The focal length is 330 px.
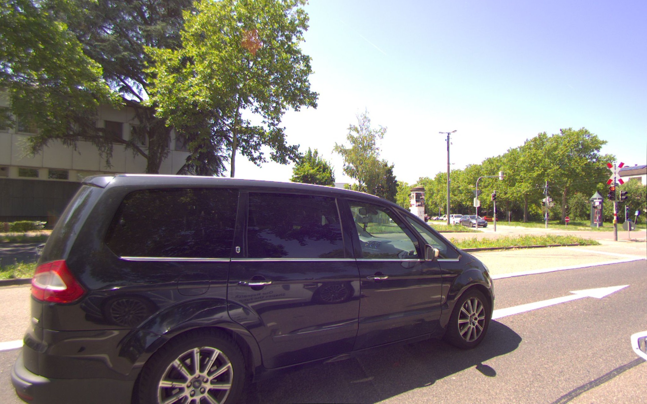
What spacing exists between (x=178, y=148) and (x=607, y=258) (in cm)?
2570

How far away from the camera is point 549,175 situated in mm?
54687

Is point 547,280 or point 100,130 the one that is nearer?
point 547,280

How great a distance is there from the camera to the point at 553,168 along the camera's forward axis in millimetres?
54571

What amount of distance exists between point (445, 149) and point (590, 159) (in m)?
32.7

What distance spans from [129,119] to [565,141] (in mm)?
63341

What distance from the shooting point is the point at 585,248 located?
1303 cm

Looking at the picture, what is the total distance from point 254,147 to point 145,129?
8851 millimetres

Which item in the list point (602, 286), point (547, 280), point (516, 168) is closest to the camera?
point (602, 286)

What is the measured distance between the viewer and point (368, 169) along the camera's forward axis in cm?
3845

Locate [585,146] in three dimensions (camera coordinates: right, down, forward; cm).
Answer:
(4251, -910, 5426)

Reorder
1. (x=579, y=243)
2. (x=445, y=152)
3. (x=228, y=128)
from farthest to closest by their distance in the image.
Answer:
1. (x=445, y=152)
2. (x=228, y=128)
3. (x=579, y=243)

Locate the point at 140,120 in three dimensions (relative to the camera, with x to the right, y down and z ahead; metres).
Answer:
(-11.41, -4.96, 20.40)

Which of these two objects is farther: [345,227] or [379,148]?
[379,148]

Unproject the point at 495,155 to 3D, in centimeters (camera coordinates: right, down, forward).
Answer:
(4056, -1135, 7950)

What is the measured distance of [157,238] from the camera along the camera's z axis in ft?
6.99

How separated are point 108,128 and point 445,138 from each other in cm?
3289

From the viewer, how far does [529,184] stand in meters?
59.3

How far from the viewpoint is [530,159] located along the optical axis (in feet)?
200

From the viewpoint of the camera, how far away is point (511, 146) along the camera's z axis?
2682 inches

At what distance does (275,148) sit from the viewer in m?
18.5

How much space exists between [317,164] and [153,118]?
1765 cm
